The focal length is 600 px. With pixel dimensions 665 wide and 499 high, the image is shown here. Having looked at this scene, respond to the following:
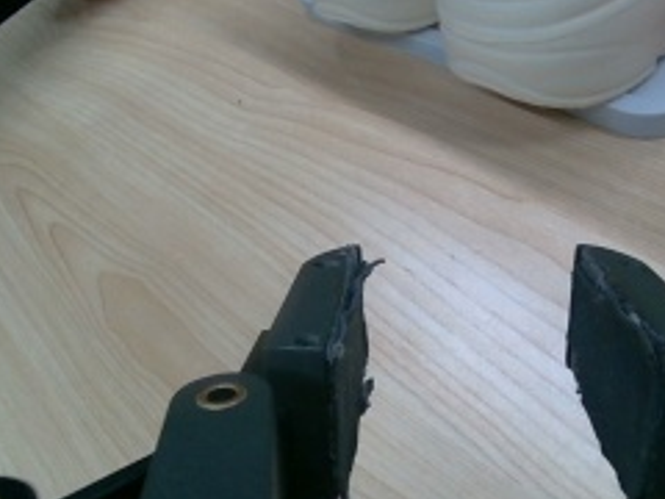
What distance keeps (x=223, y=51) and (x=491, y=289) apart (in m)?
0.241

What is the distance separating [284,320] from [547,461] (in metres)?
0.122

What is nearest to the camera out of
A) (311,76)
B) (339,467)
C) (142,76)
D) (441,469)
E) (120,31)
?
(339,467)

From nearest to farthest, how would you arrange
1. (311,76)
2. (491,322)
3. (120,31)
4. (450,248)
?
(491,322) < (450,248) < (311,76) < (120,31)

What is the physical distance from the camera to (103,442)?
240 mm

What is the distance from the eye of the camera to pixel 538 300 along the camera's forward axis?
19.7 cm

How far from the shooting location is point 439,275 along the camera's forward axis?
219 mm

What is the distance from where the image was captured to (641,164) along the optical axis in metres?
0.210

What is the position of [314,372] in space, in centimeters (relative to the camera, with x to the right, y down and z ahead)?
(-0.2, 1.5, 7.4)

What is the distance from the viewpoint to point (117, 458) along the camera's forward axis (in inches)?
9.18

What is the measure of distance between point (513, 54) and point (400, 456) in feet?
0.460

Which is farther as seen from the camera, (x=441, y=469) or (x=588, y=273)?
(x=441, y=469)

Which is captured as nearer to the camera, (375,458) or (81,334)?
(375,458)

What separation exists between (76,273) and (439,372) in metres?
0.192

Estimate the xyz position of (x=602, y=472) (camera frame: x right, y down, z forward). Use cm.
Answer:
(7.6, 6.3, 15.9)

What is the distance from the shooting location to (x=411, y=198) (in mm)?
246

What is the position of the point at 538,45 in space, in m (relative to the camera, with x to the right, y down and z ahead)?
(0.070, -0.069, 0.197)

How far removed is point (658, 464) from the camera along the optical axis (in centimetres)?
7.1

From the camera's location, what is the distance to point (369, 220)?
24.8cm

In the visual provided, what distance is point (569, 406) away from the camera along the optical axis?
174 mm

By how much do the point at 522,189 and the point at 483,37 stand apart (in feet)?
0.191

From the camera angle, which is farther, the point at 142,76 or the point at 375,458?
the point at 142,76

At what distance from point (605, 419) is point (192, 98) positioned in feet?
1.026
